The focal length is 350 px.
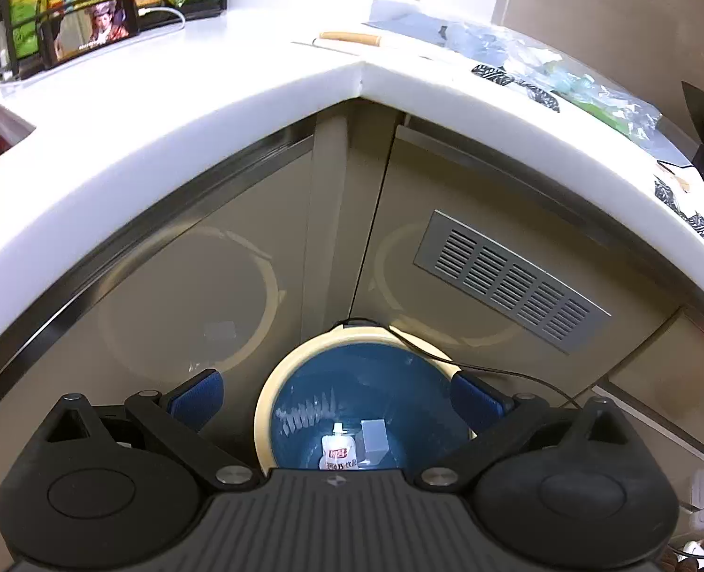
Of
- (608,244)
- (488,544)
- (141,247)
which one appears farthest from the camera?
(608,244)

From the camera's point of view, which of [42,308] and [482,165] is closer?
[42,308]

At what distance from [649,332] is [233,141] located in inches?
16.22

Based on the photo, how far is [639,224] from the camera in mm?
205

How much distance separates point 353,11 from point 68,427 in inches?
22.90

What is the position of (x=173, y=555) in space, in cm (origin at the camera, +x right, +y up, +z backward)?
(-2.6, -4.0, -3.6)

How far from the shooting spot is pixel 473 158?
0.910 ft

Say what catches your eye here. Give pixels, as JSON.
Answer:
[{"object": "bin", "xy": [272, 399]}, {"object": "white pouch", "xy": [339, 450]}, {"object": "grey box", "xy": [375, 438]}]

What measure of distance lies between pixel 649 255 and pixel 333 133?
314 mm

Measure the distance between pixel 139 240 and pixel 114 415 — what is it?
0.13m

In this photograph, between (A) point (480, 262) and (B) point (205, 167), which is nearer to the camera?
(B) point (205, 167)

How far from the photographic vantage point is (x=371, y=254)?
42.2 centimetres

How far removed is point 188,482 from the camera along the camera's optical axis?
5.4 cm

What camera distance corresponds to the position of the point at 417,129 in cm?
28.8

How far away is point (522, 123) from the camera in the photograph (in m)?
0.22

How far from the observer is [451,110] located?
24.4 centimetres

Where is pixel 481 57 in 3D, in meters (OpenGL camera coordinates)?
(0.154, 0.270, -0.337)

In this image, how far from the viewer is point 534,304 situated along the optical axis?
338 millimetres
